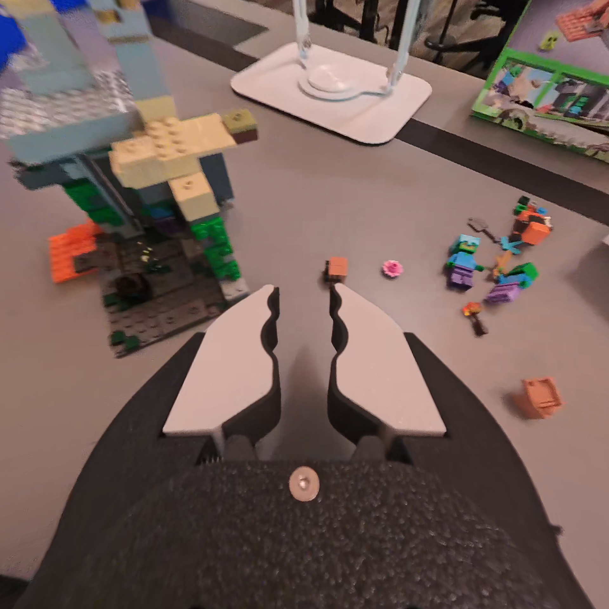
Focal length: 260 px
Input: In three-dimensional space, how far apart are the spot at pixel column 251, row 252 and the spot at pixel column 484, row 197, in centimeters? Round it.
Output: 23 cm
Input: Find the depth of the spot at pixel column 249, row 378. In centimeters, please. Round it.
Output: 8 cm
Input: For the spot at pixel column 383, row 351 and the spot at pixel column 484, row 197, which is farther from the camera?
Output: the spot at pixel column 484, row 197
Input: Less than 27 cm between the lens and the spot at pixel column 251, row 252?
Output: yes
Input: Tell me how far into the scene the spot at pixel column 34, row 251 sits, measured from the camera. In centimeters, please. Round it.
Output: 21 cm
